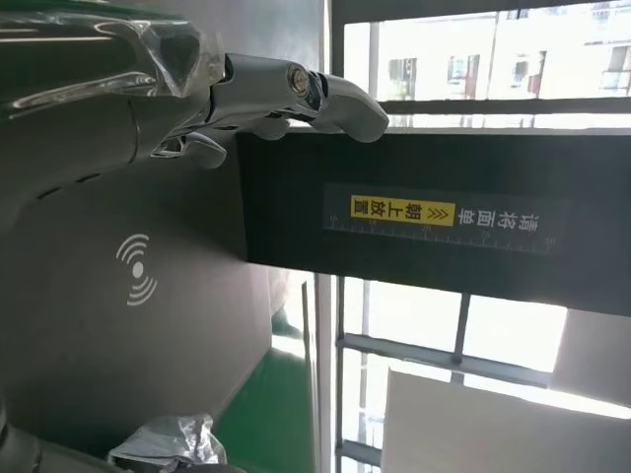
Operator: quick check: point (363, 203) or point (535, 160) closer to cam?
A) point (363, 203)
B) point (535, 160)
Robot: B
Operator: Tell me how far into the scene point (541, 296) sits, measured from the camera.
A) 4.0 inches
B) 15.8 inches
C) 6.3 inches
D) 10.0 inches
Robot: B
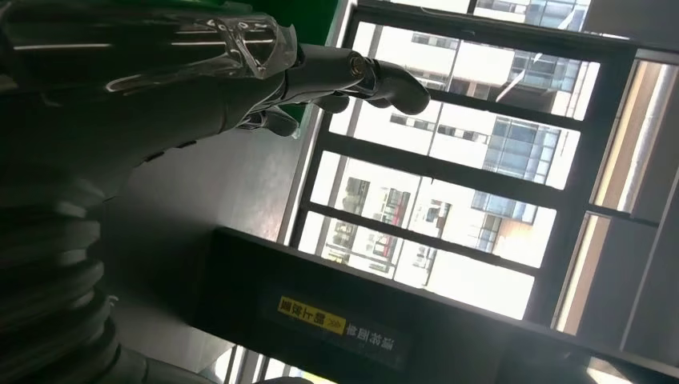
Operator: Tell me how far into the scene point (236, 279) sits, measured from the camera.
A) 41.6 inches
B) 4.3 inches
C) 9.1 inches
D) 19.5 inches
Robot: D
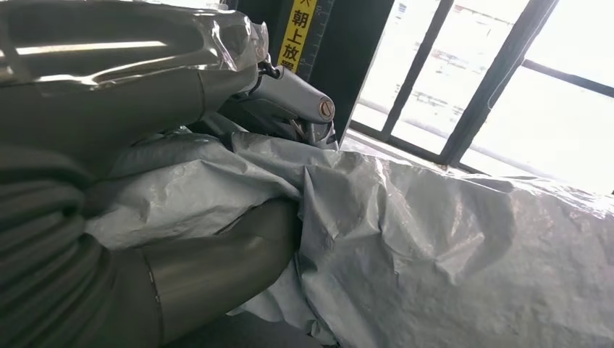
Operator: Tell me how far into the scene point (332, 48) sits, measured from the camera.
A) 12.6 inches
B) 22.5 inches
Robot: A
